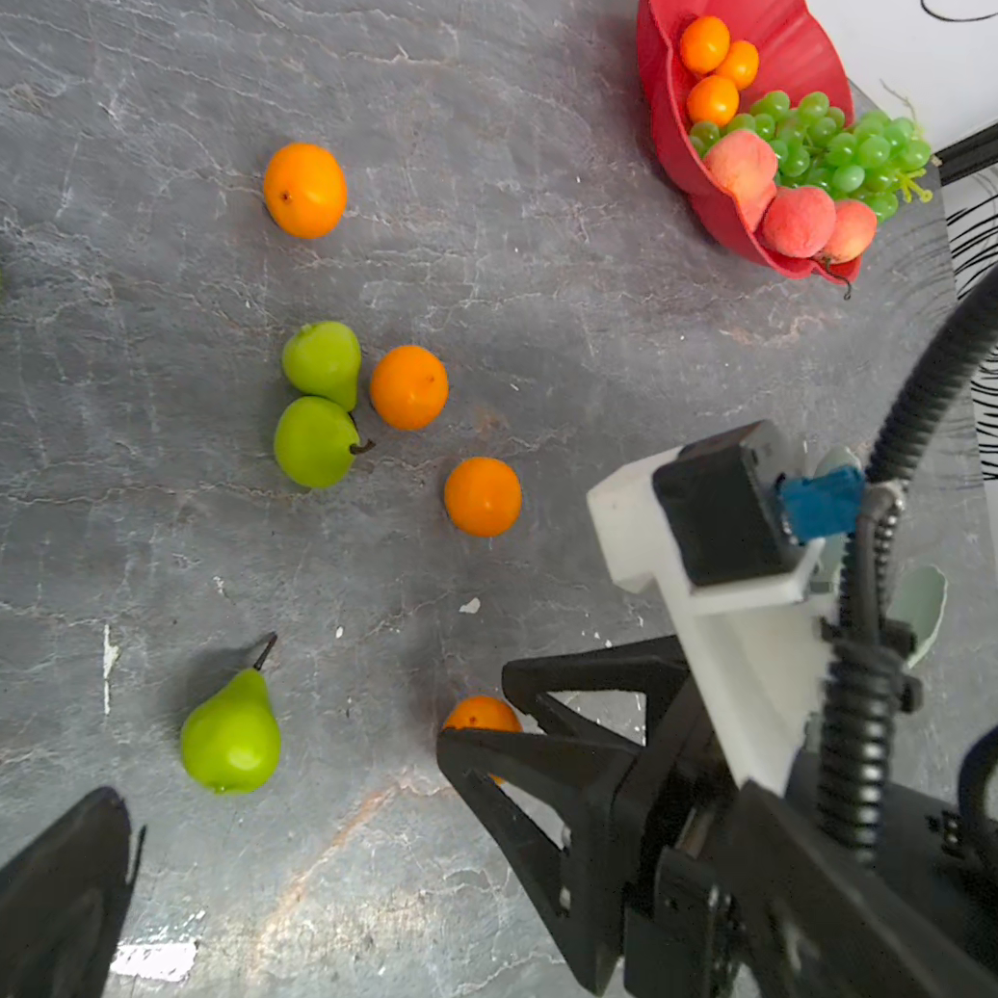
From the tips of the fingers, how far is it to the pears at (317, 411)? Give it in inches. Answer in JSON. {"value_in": 6.3}
